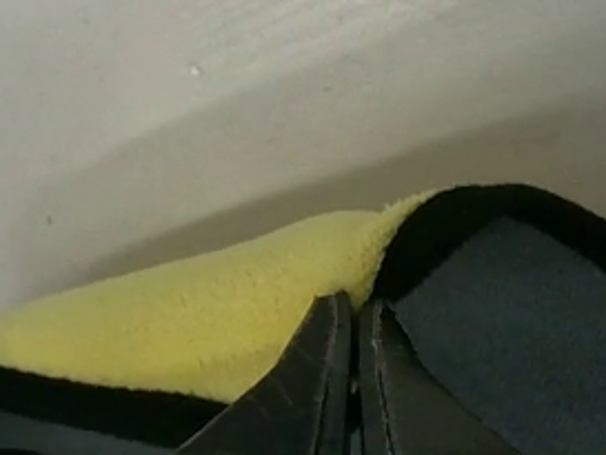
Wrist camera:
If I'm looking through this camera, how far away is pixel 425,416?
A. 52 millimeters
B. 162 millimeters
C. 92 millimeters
C. 92 millimeters
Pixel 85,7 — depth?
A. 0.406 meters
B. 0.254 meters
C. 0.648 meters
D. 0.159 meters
B. 0.254 meters
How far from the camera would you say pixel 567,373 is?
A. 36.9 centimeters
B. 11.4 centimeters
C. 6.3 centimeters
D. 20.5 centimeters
D. 20.5 centimeters
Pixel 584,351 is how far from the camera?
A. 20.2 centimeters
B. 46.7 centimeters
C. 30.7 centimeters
A. 20.2 centimeters
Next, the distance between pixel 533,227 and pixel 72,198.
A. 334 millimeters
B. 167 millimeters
B. 167 millimeters
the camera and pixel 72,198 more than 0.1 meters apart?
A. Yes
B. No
A. Yes
